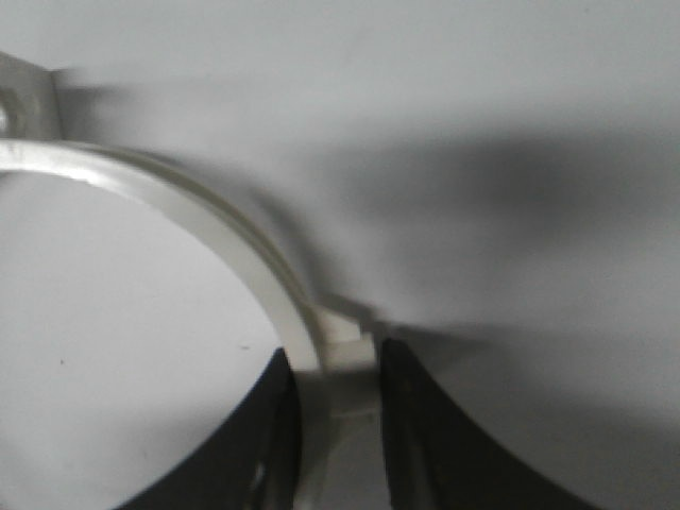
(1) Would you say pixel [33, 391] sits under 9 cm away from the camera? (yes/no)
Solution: No.
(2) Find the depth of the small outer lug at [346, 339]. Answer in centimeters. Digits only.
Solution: 10.9
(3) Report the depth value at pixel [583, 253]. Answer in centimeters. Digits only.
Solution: 12.5
